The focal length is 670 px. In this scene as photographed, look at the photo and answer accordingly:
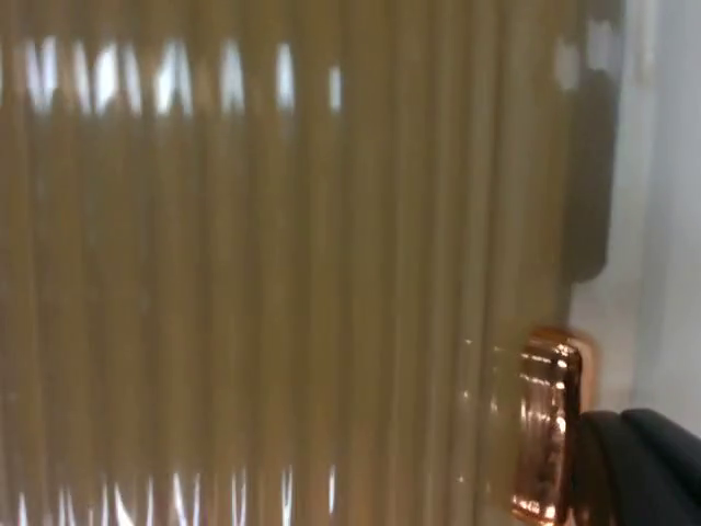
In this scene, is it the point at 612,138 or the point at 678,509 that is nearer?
the point at 678,509

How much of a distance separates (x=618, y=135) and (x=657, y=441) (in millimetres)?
67

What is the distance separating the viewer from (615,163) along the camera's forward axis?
0.469ft

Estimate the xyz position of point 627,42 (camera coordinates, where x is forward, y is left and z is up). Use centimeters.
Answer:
(13.8, -5.5, 4.7)

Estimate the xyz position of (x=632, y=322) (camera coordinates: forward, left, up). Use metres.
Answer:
(0.148, -0.061, -0.010)

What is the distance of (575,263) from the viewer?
0.478 ft

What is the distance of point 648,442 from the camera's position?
10.4 cm

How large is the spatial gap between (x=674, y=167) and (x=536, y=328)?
0.045 m

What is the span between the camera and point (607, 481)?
0.093 m

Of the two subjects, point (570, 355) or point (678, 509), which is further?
point (570, 355)

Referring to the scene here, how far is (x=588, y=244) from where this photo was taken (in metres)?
0.146

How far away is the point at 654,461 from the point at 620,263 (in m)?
0.058

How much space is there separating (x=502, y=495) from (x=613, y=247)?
5.9 centimetres

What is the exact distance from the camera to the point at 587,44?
0.136 m

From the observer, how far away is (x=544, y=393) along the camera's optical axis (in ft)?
0.462

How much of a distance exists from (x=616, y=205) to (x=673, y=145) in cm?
1.7

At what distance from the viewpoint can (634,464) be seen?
96 millimetres

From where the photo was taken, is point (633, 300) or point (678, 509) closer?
point (678, 509)

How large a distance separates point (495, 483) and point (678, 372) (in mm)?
48

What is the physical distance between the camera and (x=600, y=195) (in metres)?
0.144

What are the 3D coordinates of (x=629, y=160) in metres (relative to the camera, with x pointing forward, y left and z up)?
(0.143, -0.058, 0.024)
